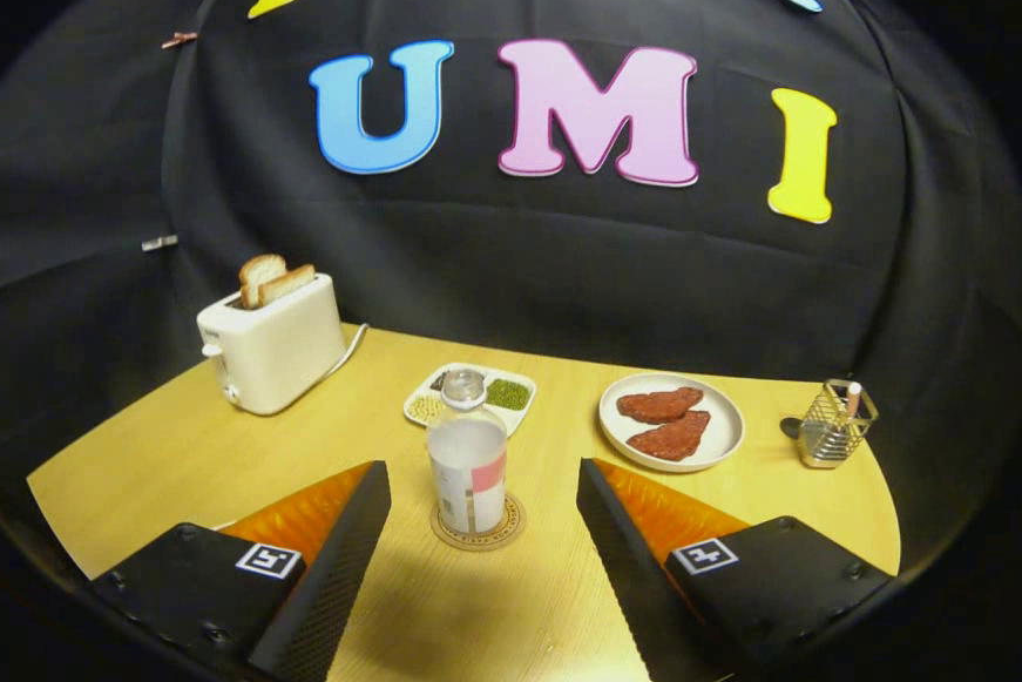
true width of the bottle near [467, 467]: 0.05 m
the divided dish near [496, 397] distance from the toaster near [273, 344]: 0.32 m
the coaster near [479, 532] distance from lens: 0.29 m
